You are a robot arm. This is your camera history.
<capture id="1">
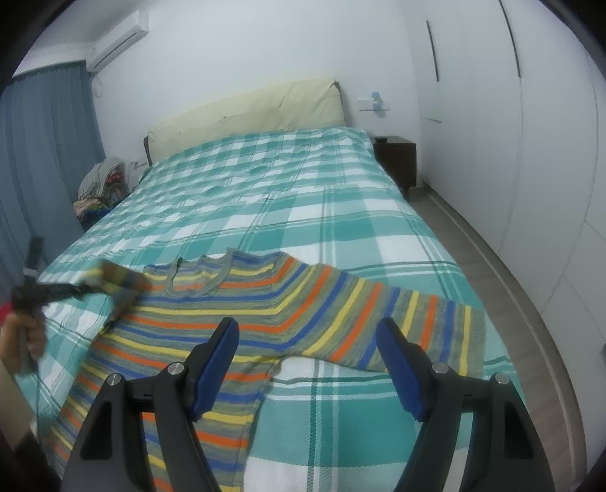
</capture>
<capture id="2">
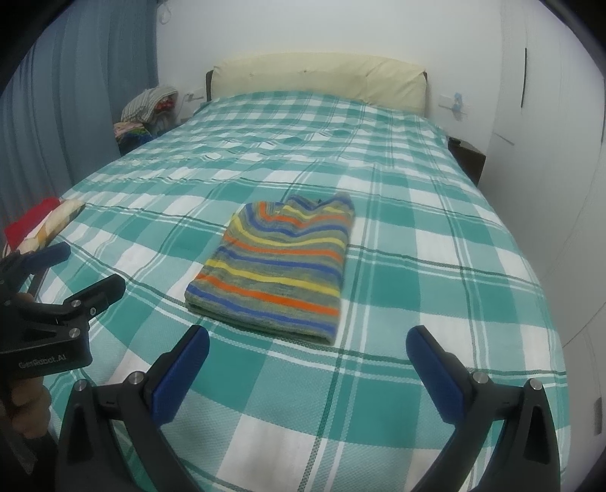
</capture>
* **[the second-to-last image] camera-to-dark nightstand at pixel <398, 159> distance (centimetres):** 133.8
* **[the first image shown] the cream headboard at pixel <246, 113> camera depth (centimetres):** 136.2
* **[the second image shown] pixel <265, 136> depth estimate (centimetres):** 92.8
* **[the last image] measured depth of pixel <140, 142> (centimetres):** 148.1
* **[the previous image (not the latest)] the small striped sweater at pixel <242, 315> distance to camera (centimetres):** 31.9
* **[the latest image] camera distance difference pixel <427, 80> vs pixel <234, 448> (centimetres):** 97.8
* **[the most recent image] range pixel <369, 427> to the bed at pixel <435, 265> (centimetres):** 25.5
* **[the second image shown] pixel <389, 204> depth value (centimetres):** 44.1
